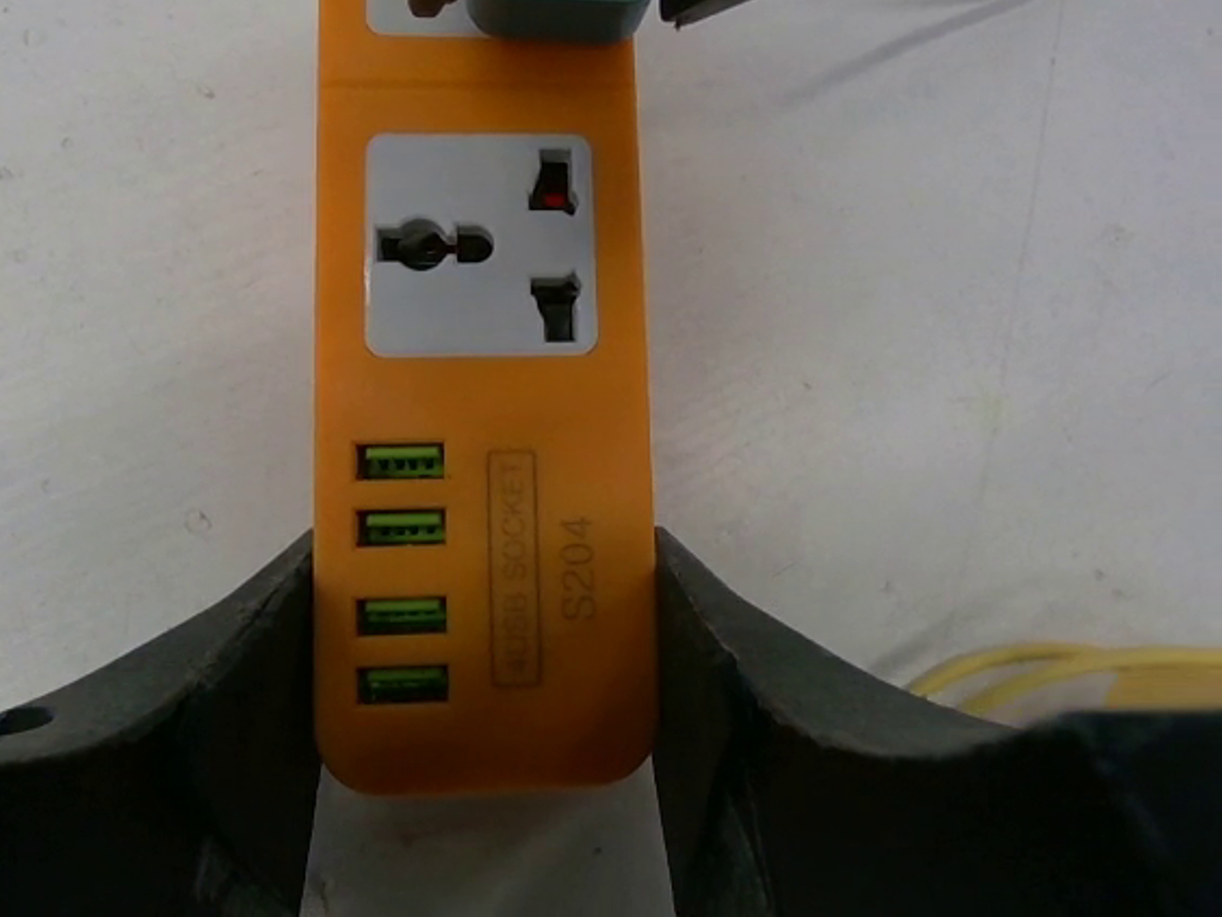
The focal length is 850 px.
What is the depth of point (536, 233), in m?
0.124
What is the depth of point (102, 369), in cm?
15.9
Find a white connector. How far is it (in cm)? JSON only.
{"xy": [477, 217], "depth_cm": 12.4}
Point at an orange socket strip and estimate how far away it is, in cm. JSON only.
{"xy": [482, 564], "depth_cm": 11.8}
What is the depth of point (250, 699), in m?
0.092
